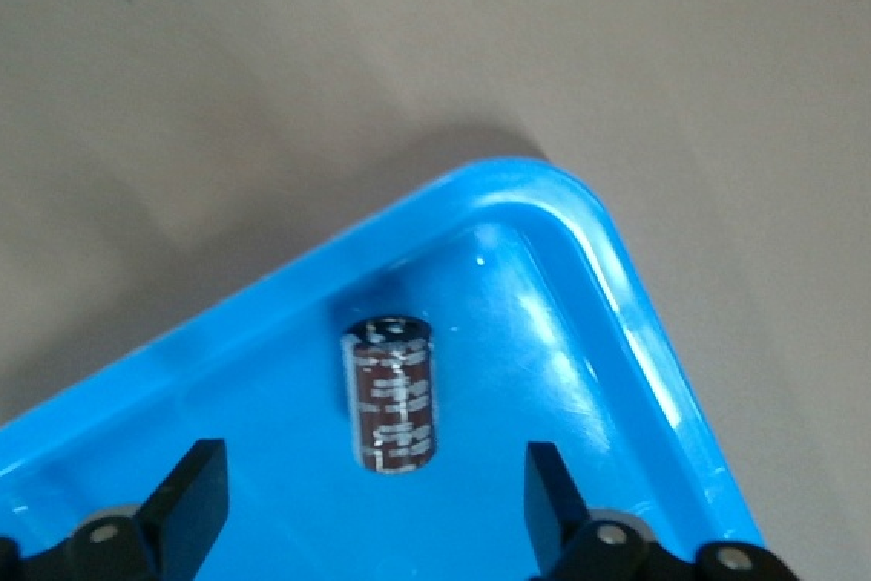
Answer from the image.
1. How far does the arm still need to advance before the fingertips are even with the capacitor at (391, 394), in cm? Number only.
2.6
